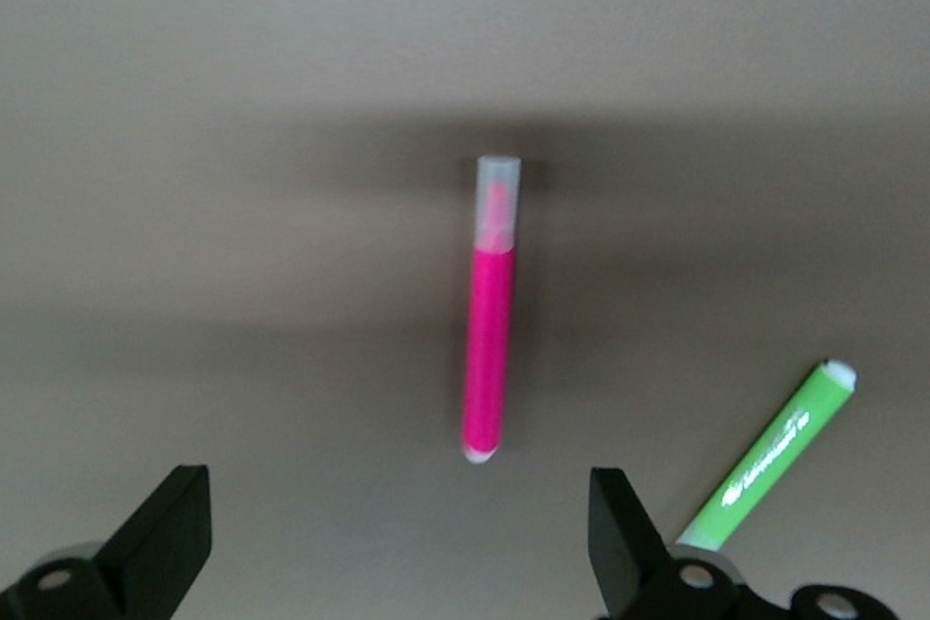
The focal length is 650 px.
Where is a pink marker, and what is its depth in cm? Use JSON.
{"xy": [489, 331], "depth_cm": 26.1}
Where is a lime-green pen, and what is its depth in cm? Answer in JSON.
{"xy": [771, 457], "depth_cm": 27.1}
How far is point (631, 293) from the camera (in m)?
0.263
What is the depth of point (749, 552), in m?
0.302
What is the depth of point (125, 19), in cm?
23.4
